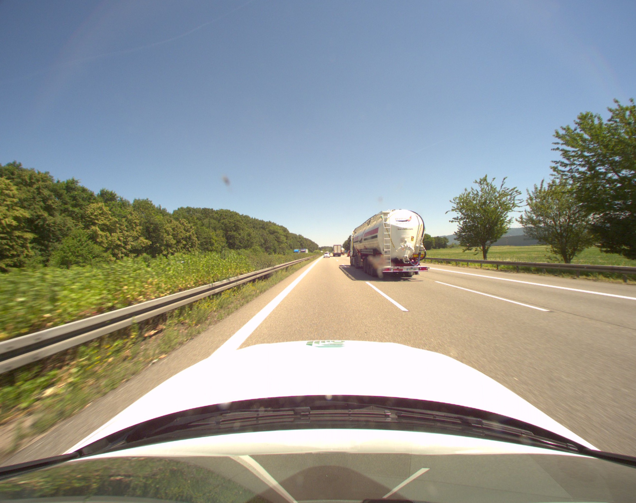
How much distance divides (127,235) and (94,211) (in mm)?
6097

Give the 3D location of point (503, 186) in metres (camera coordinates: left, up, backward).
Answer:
(-20.20, 6.96, -26.55)

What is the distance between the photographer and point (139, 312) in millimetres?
4029

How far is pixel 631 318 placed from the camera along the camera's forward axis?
5124mm

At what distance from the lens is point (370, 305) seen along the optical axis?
22.2ft

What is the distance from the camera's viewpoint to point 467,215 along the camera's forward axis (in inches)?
1155

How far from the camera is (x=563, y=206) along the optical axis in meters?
18.9

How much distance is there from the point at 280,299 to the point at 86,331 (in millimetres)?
4971

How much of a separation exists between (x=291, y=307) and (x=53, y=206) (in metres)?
44.9

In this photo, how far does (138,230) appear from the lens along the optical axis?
48.2 metres

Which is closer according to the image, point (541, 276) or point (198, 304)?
point (198, 304)

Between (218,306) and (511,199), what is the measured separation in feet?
113

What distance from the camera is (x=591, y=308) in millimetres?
6133

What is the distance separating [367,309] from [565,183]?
1009 inches

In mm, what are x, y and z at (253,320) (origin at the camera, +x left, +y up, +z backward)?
(1552, -1562, -5375)

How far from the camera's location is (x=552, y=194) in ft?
65.9

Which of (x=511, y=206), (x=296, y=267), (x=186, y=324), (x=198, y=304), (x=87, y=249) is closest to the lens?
(x=186, y=324)

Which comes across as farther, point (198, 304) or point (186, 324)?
point (198, 304)

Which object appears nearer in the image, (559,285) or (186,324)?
(186,324)

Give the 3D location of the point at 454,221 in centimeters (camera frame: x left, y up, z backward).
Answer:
(-1836, 388, -3313)

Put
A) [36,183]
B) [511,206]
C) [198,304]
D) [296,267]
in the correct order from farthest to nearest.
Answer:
[36,183], [511,206], [296,267], [198,304]

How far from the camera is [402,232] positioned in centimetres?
1113

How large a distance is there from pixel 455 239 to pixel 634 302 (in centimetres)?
2781
